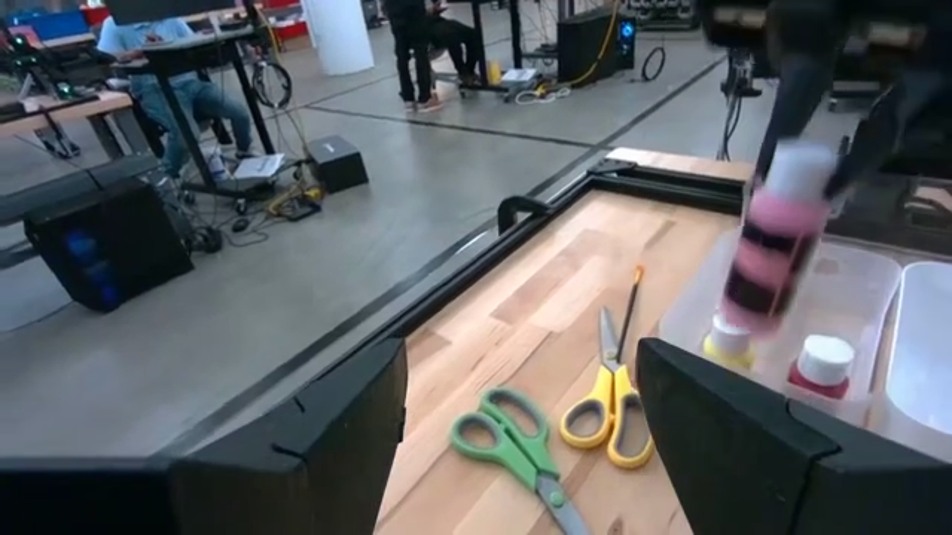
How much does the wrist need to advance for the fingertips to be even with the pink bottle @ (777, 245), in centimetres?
12.6
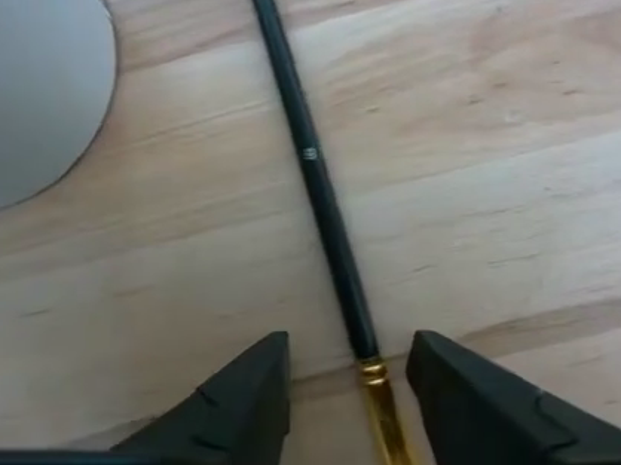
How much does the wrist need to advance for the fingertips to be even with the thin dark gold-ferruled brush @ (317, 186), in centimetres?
2.2
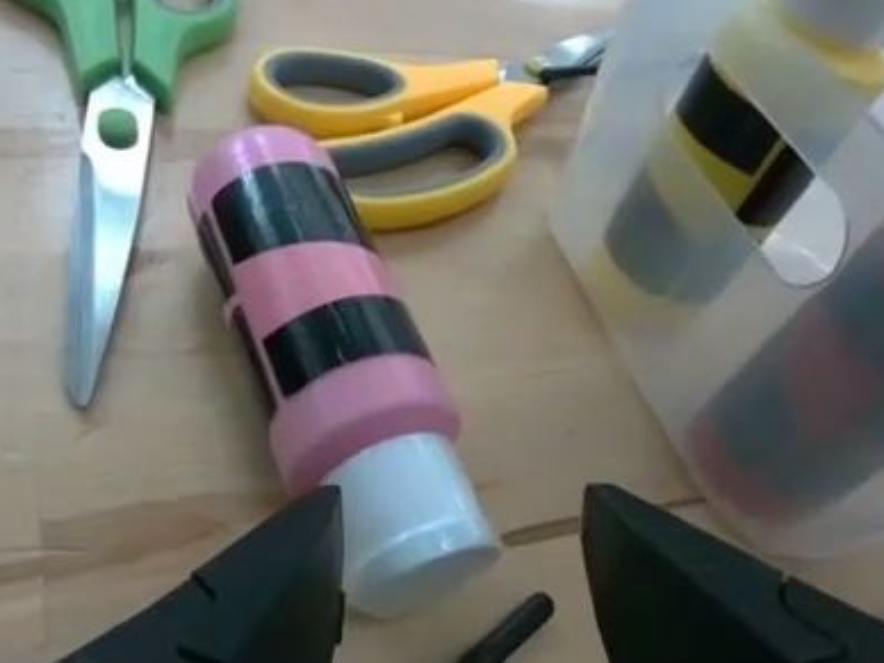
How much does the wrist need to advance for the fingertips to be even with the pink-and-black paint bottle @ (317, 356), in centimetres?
2.4
